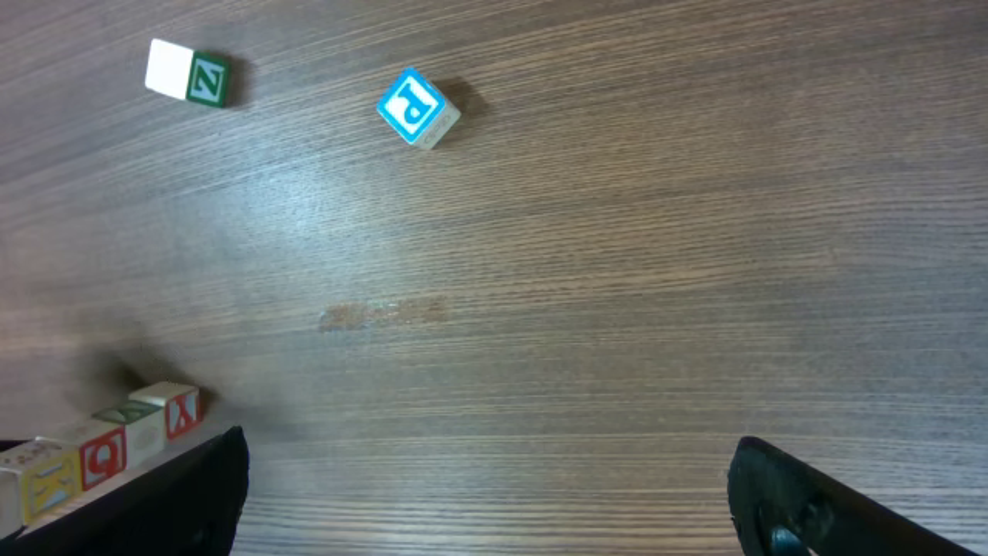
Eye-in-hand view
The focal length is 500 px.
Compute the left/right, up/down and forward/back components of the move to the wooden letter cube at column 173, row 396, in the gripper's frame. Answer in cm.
21.8 cm to the left, 14.5 cm down and 20.2 cm forward

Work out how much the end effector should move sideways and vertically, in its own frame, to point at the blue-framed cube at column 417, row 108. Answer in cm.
4.0 cm to the left and 4.2 cm up

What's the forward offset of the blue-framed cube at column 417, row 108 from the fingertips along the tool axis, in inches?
8.1 in

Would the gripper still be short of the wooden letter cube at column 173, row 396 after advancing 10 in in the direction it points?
no

